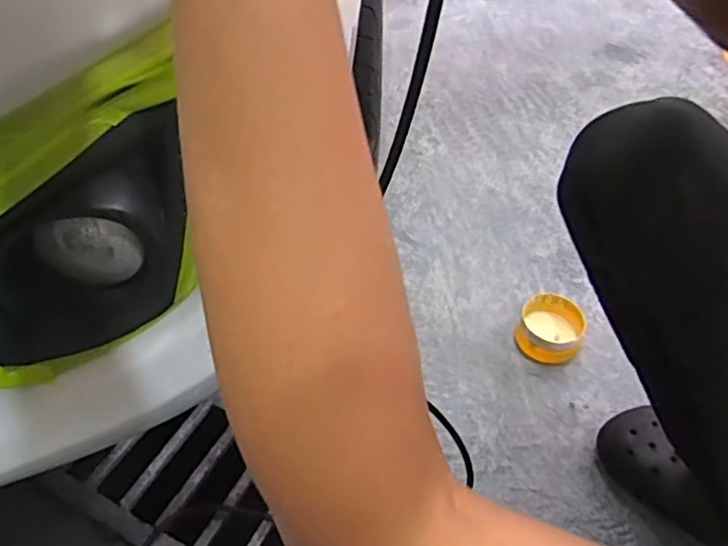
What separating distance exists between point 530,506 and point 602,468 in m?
0.102

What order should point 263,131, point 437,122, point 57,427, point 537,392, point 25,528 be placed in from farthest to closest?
1. point 437,122
2. point 537,392
3. point 25,528
4. point 57,427
5. point 263,131

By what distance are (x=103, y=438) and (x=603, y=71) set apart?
1.183m

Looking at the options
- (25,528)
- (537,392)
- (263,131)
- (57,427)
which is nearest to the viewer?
(263,131)

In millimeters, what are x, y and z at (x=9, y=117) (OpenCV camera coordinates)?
(-187, -82, 323)

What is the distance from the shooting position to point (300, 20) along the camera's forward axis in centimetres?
17.6

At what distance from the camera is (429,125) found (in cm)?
116.9

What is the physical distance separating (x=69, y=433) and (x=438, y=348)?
49.3 cm

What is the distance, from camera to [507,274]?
3.070ft

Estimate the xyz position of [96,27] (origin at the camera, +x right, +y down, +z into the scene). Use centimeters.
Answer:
(-13.7, -12.5, 31.6)

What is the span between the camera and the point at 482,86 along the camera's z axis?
1.268 m

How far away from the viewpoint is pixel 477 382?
81.0 cm

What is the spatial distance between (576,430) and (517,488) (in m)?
0.113

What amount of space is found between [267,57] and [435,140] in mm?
998

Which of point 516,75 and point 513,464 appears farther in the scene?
point 516,75

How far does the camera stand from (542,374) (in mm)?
820

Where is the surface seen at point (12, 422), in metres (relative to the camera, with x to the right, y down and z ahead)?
(-0.258, 0.110, 0.448)

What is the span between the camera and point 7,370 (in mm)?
434

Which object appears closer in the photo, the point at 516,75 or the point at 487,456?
the point at 487,456

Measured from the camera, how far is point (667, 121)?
0.461 meters

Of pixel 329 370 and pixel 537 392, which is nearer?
pixel 329 370

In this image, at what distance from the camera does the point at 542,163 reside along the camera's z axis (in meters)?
1.093

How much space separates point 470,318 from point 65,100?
647mm
